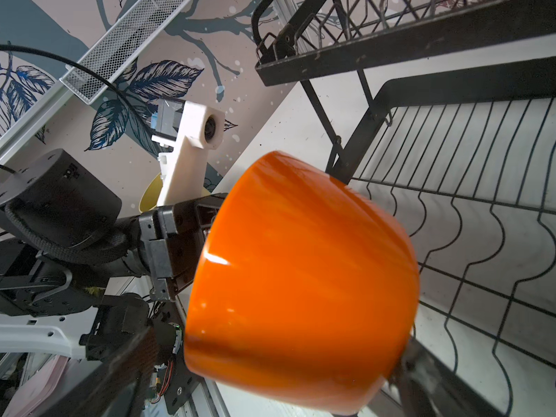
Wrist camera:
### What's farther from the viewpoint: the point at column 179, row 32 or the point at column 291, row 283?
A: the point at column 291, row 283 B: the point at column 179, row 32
B

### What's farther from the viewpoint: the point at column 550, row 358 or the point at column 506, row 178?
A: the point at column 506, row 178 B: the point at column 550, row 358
A

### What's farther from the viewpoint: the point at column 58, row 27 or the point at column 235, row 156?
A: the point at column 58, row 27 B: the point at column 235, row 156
B

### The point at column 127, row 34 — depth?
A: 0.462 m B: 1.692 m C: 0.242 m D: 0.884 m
A

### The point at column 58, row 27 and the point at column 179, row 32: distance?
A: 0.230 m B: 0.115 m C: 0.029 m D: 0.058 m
A

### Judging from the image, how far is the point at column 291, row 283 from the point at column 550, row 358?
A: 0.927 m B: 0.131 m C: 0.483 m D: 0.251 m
D

